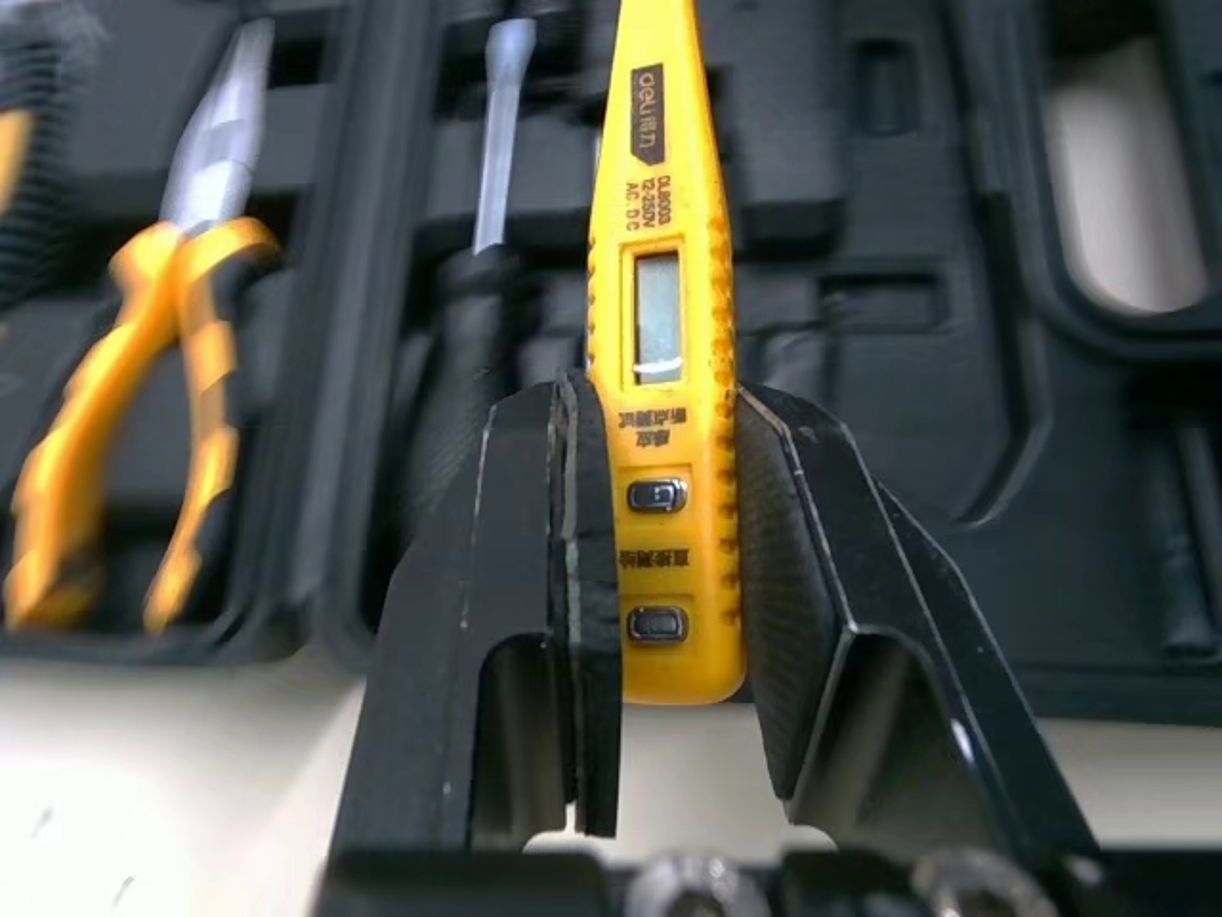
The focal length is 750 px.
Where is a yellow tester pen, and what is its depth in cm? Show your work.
Location: (659, 228)
Edges: (588, 353), (733, 349)
Size in pixels = √((733 - 588)² + (353 - 349)²) = 145 px
Actual size ≈ 1.8 cm
Distance from the camera = focal length · actual size / size in pixels = 750 · 1.8 / 145 = 9.3 cm
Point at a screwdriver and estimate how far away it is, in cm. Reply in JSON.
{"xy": [468, 377], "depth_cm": 16.7}
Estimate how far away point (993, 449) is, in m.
0.146
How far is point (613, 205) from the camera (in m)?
0.098
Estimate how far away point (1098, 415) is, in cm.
14.5
